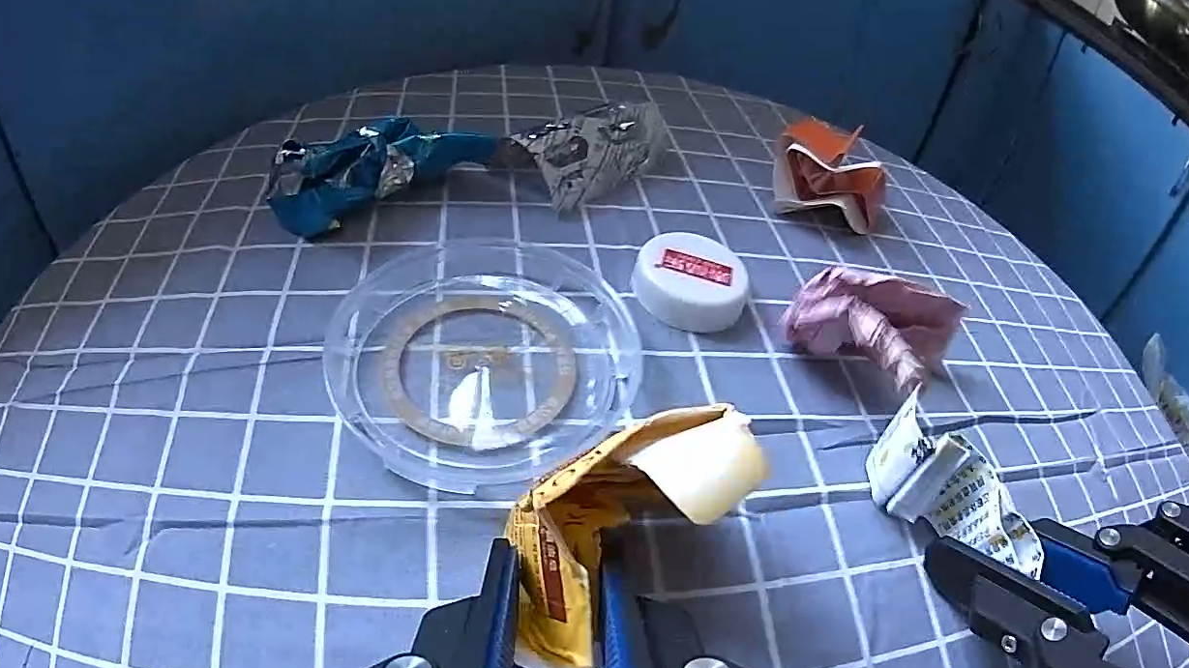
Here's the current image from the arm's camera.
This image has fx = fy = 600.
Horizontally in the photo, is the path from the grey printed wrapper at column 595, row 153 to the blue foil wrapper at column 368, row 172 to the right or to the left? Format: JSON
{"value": "left"}
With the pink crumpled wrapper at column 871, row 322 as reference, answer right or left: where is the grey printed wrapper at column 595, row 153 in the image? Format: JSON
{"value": "left"}
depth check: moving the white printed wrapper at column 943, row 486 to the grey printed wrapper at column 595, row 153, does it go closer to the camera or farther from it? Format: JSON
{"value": "farther"}
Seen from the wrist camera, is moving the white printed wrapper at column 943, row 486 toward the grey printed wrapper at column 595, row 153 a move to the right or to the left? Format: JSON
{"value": "left"}
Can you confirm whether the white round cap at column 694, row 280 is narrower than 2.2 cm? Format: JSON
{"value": false}
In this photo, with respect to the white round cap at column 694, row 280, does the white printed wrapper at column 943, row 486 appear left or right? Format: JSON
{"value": "right"}
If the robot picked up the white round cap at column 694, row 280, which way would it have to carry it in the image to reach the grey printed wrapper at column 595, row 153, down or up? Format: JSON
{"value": "up"}
